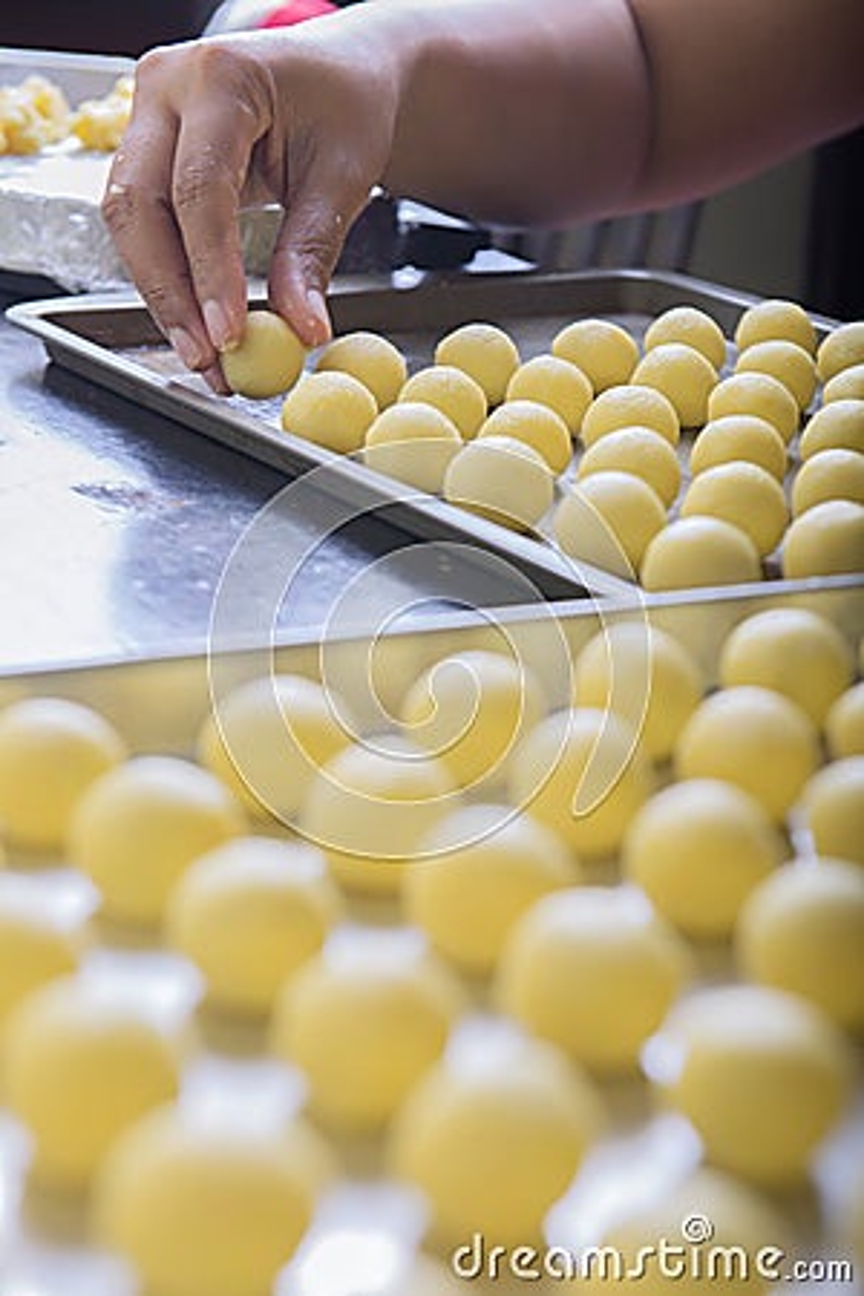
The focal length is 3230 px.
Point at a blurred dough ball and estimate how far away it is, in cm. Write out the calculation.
Pixel: (496, 1139)
Edges: (433, 1236), (560, 1055)
Size in pixels = √((560 − 433)² + (1236 − 1055)²) = 221 px
Actual size ≈ 2.9 cm
Depth = focal length × actual size / size in pixels = 3230 × 2.9 / 221 = 42.4 cm
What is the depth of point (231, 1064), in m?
0.47
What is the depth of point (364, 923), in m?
0.51
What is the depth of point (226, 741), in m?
0.55
